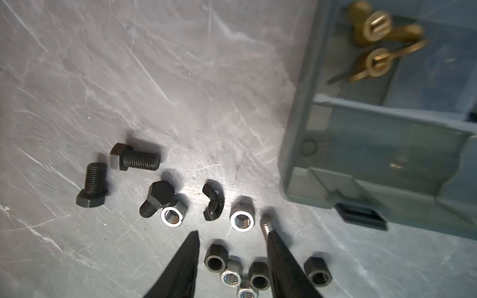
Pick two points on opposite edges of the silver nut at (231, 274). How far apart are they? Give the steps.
Physical size ≈ 2.1 cm
Endpoints: (224, 270), (241, 279)
Size in the image = √((241 - 224)² + (279 - 270)²) = 19 px
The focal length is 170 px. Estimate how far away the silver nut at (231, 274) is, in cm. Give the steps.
Distance = focal length · physical size / size in the image = 170 · 2.1 / 19 = 18.8 cm
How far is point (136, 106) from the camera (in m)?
0.16
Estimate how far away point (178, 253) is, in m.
0.08
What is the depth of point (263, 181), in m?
0.17
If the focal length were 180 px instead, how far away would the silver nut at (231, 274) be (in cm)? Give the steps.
Distance = focal length · physical size / size in the image = 180 · 2.1 / 19 = 19.9 cm
